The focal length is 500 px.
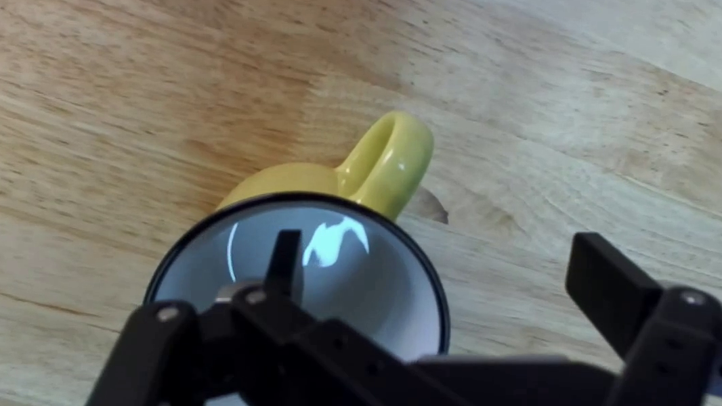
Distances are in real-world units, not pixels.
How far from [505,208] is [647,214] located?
7.3 centimetres

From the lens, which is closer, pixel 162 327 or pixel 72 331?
pixel 162 327

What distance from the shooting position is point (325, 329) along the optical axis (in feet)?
0.315

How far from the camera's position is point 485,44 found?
0.224m

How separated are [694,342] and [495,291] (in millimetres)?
162

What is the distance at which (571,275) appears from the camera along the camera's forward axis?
6.36 inches

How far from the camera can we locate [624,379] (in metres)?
0.082

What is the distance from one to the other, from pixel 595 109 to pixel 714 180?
2.93 inches

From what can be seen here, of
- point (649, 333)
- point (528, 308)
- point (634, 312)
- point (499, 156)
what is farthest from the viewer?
point (528, 308)

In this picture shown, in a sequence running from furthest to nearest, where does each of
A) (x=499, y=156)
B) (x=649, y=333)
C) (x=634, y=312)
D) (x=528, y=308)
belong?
1. (x=528, y=308)
2. (x=499, y=156)
3. (x=634, y=312)
4. (x=649, y=333)

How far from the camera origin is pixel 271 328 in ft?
0.336

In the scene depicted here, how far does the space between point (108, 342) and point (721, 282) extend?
1.032 ft

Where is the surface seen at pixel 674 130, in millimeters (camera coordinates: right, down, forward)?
(151, -35, 243)

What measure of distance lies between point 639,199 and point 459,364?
19.6cm

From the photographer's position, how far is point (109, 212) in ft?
0.739

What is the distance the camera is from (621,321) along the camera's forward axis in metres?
0.134

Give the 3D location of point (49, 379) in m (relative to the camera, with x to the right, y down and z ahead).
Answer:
(-0.154, 0.087, 0.243)

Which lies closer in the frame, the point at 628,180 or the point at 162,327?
the point at 162,327

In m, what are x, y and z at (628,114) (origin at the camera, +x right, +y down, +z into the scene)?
(0.126, -0.042, 0.239)

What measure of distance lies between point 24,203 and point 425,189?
18.4 cm

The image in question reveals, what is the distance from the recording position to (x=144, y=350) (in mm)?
94

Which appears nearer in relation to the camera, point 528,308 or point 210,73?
point 210,73

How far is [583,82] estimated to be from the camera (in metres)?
0.233
